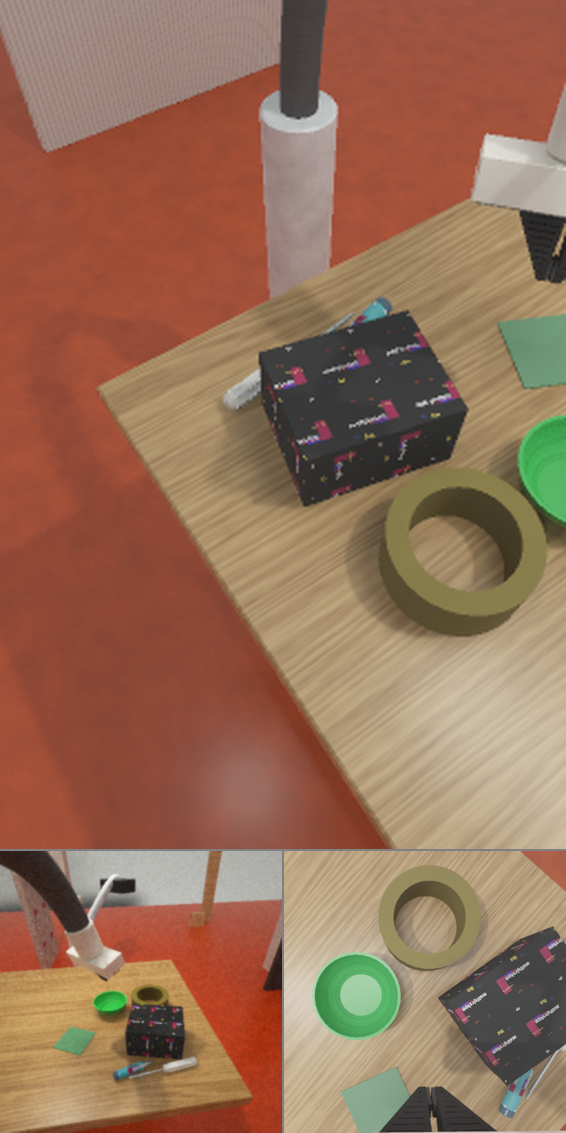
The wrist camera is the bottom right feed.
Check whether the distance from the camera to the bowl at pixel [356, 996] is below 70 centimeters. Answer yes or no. yes
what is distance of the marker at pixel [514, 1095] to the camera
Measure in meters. 0.316 meters
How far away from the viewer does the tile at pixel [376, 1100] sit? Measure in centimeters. 31.7 centimeters
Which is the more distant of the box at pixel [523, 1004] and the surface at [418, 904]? the surface at [418, 904]
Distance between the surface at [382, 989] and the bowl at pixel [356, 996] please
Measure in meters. 0.033 meters
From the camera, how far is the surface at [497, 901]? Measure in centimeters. 32.4 centimeters
